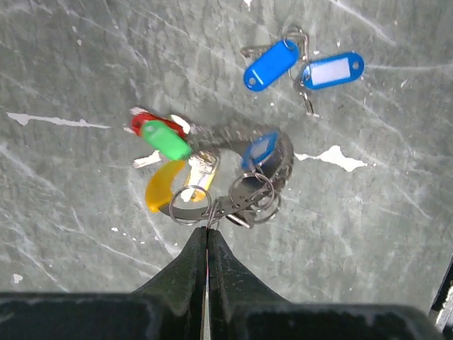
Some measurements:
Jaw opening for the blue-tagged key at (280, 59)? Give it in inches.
0.9 in
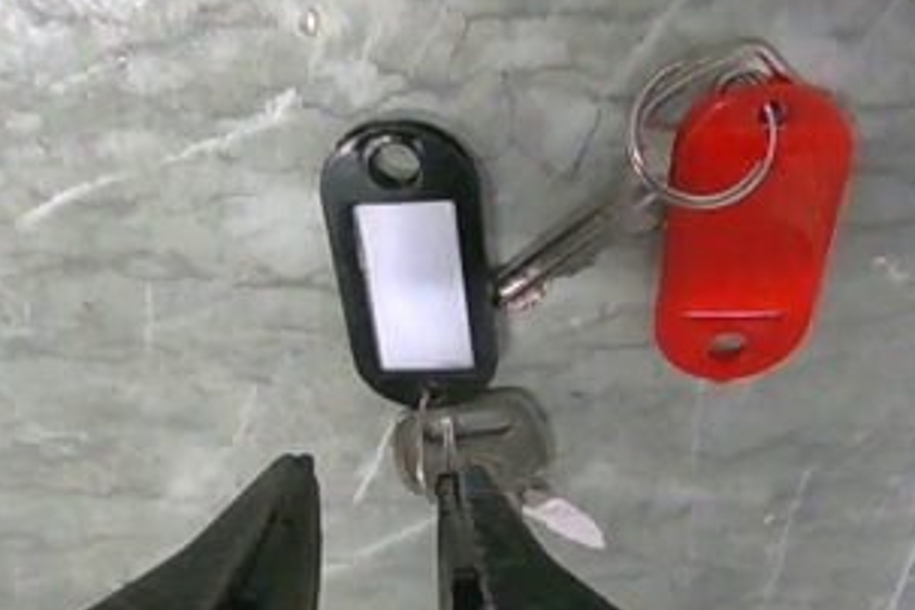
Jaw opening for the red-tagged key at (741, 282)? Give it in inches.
0.9 in
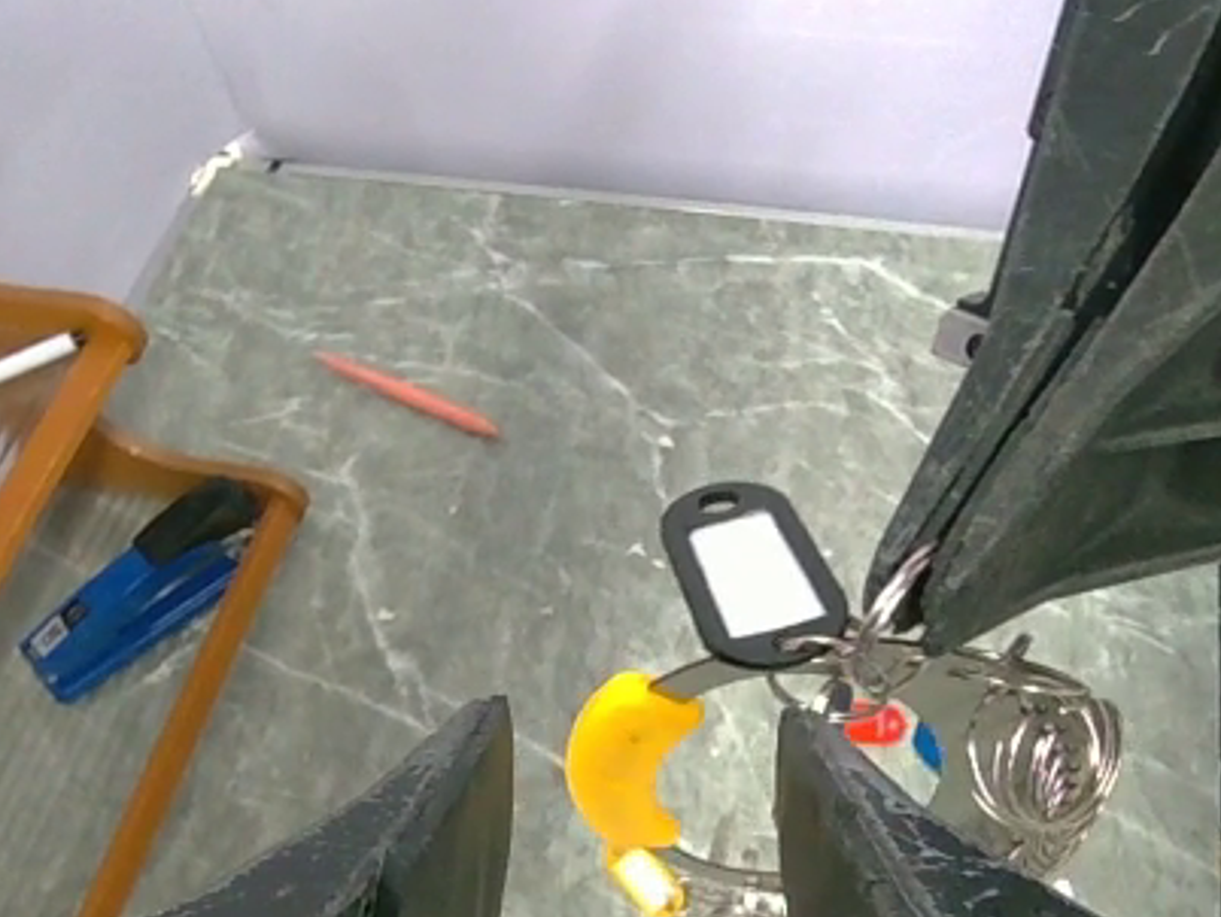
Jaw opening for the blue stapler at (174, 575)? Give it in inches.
2.1 in
